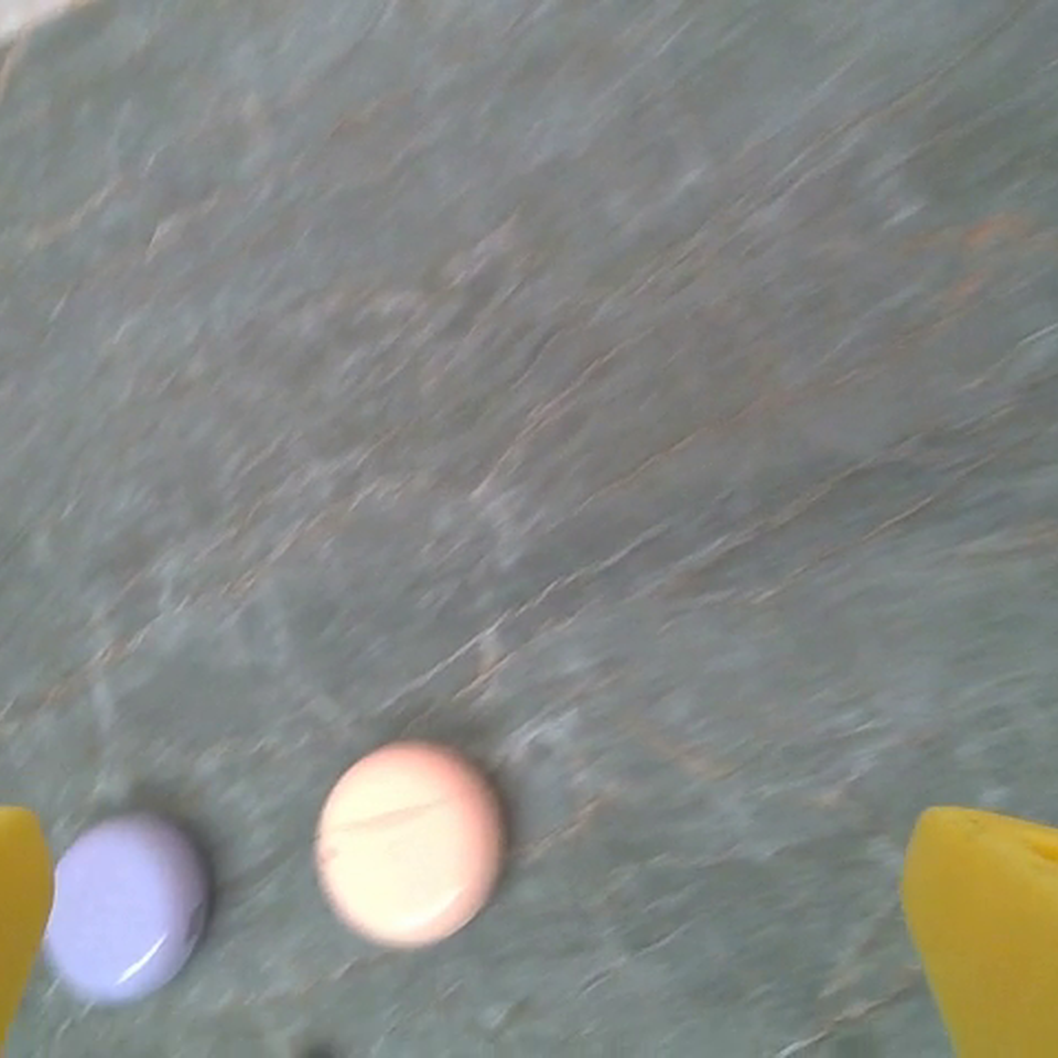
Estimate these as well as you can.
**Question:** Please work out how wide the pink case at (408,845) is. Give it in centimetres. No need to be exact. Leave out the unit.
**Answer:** 5

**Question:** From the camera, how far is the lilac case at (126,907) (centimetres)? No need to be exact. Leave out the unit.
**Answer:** 24

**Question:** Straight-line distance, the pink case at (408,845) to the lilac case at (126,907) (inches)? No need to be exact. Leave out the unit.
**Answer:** 3

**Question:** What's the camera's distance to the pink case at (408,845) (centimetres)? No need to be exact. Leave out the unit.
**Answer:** 22

